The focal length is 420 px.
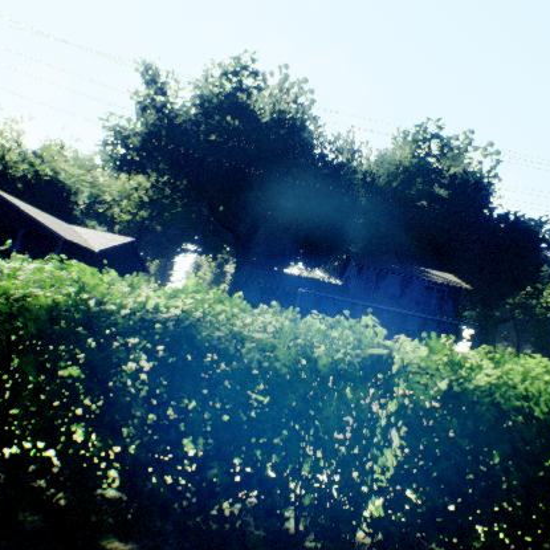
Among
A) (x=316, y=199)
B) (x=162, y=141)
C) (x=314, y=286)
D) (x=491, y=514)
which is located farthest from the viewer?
(x=162, y=141)

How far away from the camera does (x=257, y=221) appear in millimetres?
55981

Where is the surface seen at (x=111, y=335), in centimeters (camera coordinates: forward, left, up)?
(315, 111, -41)

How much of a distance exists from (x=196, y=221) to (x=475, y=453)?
6353 cm

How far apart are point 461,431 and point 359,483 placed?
34.5 inches

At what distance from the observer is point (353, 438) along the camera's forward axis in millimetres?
3099

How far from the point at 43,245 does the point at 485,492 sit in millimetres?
36934

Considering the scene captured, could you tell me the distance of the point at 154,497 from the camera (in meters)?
3.04

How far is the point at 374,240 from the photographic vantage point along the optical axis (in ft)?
228

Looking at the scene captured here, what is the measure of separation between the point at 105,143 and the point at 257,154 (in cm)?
2261

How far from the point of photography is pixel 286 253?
205 feet

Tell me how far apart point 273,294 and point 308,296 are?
314 centimetres

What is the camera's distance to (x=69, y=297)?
10.6 feet

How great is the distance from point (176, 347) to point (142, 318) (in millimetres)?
340

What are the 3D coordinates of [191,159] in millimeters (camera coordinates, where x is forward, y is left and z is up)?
(53844, 10150, 14435)

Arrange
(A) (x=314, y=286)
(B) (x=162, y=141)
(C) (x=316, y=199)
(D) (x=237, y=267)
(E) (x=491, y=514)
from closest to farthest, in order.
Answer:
(E) (x=491, y=514)
(A) (x=314, y=286)
(C) (x=316, y=199)
(B) (x=162, y=141)
(D) (x=237, y=267)

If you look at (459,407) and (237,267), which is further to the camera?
(237,267)

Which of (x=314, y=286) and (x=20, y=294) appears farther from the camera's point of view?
(x=314, y=286)

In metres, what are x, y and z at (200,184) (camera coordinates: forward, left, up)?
(52.89, 8.84, 11.11)

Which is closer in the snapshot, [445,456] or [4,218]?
[445,456]

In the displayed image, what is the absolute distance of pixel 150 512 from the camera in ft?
9.92

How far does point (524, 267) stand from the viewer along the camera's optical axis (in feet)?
180

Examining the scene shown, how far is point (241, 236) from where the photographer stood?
61173 millimetres
